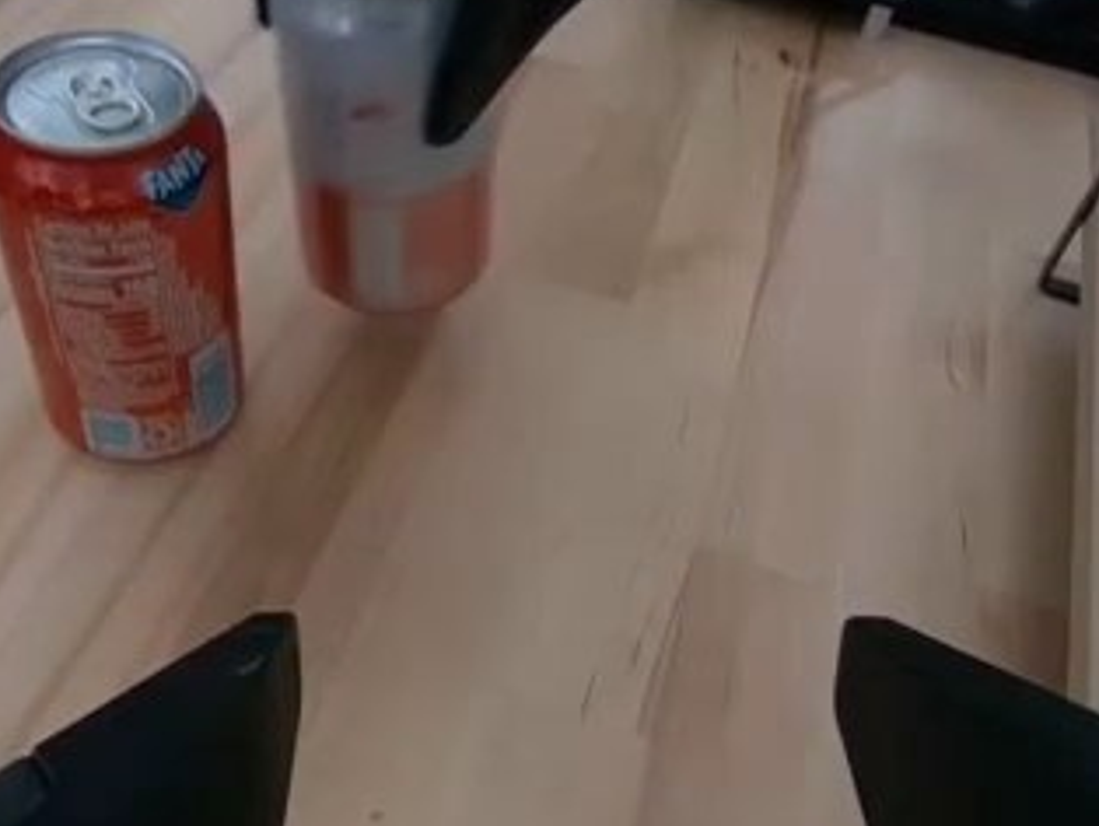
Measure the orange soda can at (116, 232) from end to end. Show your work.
Physical size: about 12.4 cm
Opposite edges: (76, 33), (161, 455)
Size in pixels = sqrt((161 - 76)^2 + (455 - 33)^2) = 430 px
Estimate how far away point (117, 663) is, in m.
0.32
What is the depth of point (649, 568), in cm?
36.5
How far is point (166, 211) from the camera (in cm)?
29.1
